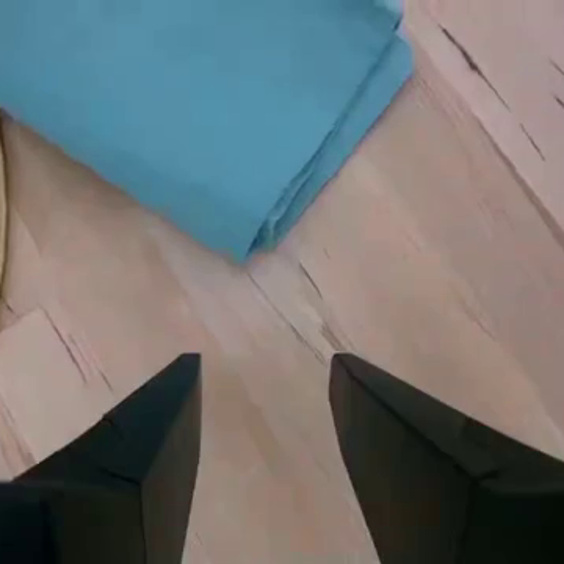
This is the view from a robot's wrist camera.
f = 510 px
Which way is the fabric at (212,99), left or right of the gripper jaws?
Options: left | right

left

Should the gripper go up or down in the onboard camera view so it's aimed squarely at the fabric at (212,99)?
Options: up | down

up

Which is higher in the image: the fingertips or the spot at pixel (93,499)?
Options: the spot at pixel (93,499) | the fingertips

the fingertips

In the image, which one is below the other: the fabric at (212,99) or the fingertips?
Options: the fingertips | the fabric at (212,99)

the fingertips

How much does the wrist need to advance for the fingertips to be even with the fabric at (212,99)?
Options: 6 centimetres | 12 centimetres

12 centimetres

